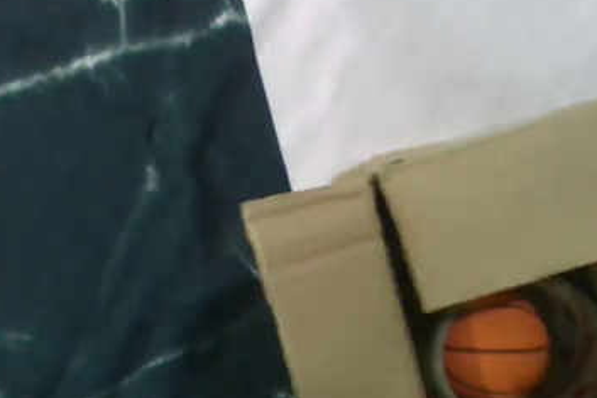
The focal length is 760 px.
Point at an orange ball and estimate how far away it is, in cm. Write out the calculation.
Position in the image: (496, 356)
Edges: (445, 348), (548, 348)
Apparent size = 548 − 445 = 103 px
Real size ≈ 5.2 cm
Depth = focal length × real size ÷ apparent size = 760 × 5.2 ÷ 103 = 38.4 cm
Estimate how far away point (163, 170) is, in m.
0.43
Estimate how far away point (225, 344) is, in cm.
43.5
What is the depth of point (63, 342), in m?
0.43
